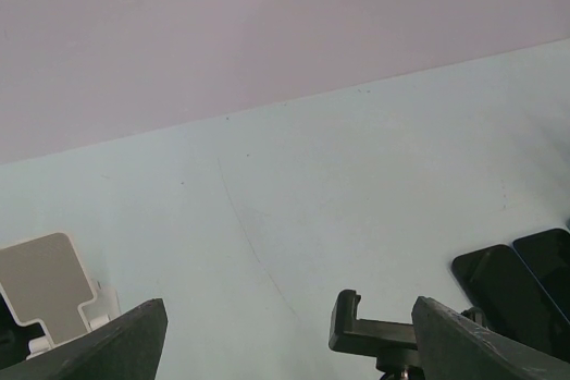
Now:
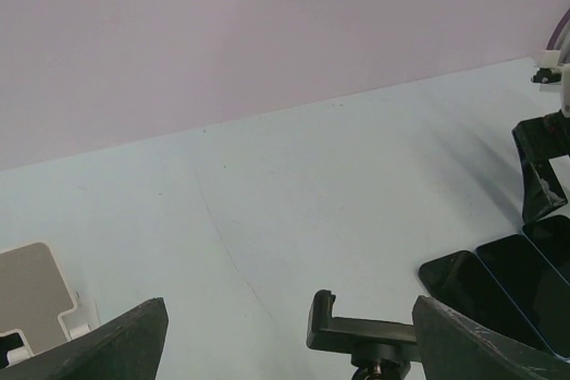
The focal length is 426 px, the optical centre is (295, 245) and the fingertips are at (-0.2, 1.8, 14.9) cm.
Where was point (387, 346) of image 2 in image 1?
[416, 352]
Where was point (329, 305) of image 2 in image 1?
[353, 306]
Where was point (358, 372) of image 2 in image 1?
[383, 379]
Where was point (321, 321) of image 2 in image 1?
[345, 324]
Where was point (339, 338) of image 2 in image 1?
[364, 341]
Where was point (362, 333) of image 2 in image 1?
[389, 337]
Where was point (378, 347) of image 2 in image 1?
[405, 353]
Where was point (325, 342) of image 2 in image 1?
[349, 345]
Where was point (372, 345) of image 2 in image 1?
[399, 350]
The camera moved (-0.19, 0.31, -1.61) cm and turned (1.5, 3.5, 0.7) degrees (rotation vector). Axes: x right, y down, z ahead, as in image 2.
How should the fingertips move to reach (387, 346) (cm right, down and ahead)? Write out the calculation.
In image 1: (416, 352)
Lens distortion: small
With the camera's turn undone = (416, 352) rotated by (-1.5, -3.5, -0.7) degrees = (390, 361)
Parallax in y = 361 - 346 = 15 px
Pixels from centre = 361 - 245 = 116 px
Depth = (focal length * move down - pixels from centre * move ahead) / parallax = (426 * 0.31 - 116 * (-1.61)) / 15 = (132.06 - (-186.76)) / 15 = 318.82 / 15 = 21.3 cm
Right of the camera = (x - centre x) * depth / focal length = (387 - 295) * 21.3 / 426 = 4.6 cm
Down from the camera = (y - centre y) * depth / focal length = (346 - 245) * 21.3 / 426 = 5.1 cm
From the fingertips = (right, down, depth) - fingertips = (4.6, 5.1, 21.3) - (-0.2, 1.8, 14.9) = (4.8, 3.3, 6.4) cm
Between the fingers? no
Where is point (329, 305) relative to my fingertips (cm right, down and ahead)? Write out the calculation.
In image 1: (353, 306)
Lens distortion: small, but the parallax is too slight for a reliable depth
Depth by eye ≈ 22.0 cm
Right of the camera = (x - centre x) * depth / focal length = (329 - 295) * 22.0 / 426 = 1.8 cm
Down from the camera = (y - centre y) * depth / focal length = (305 - 245) * 22.0 / 426 = 3.1 cm
From the fingertips = (right, down, depth) - fingertips = (1.8, 3.1, 22.0) - (-0.2, 1.8, 14.9) = (2.0, 1.3, 7.1) cm
Between the fingers? no
